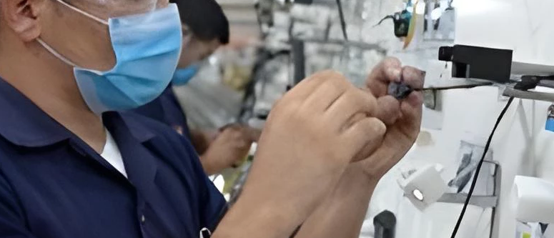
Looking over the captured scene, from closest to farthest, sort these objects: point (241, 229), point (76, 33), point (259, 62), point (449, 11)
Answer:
point (241, 229), point (76, 33), point (449, 11), point (259, 62)

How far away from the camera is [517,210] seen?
1.14 meters

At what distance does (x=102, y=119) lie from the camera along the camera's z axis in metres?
1.12

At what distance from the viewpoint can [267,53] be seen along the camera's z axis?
10.2ft

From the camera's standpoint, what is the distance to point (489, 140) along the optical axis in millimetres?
1460

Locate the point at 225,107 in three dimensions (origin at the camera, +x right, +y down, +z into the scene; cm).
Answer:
(-19, -4, 315)

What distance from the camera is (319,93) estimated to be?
35.4 inches

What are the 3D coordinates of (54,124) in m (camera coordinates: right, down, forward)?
(-0.25, 0.01, 0.99)

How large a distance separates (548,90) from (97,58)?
76cm

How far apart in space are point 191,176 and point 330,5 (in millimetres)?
1952

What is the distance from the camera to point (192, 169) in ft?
3.96

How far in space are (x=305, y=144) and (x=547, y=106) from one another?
82cm

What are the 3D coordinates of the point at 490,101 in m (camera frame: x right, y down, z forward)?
(0.49, -0.04, 1.89)

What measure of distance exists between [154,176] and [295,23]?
6.47ft

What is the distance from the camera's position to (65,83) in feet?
3.41

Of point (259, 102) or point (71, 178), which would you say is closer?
point (71, 178)

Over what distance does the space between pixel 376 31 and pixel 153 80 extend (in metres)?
2.03

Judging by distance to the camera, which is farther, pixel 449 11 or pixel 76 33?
pixel 449 11

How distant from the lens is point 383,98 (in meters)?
1.08

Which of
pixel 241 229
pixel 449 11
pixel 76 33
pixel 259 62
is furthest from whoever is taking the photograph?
pixel 259 62

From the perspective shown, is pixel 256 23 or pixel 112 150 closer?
pixel 112 150

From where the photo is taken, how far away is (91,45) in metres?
1.03

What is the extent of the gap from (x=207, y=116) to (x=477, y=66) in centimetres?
220
